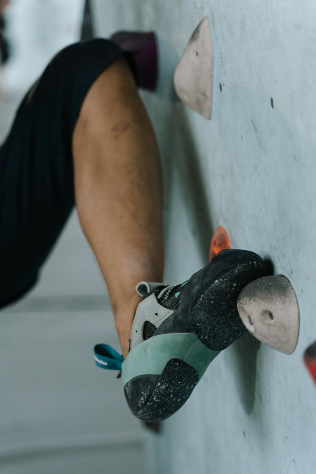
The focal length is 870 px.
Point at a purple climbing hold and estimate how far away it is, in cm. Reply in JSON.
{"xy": [141, 55], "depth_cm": 140.3}
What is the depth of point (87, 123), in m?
1.231
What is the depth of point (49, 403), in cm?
166.2
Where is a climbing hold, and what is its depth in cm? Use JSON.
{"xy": [196, 71], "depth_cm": 109.3}
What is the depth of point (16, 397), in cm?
167.3
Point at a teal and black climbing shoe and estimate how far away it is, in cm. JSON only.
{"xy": [181, 333], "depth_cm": 94.2}
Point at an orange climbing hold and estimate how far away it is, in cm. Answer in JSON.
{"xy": [219, 242], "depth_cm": 105.6}
